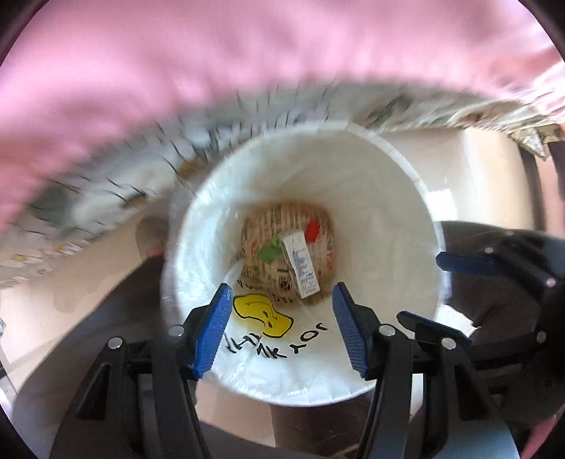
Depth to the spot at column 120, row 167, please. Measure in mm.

105 millimeters or so.

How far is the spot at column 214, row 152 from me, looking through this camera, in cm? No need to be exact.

Estimated at 15 centimeters.

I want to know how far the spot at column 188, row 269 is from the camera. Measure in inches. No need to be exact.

Looks like 6 inches.

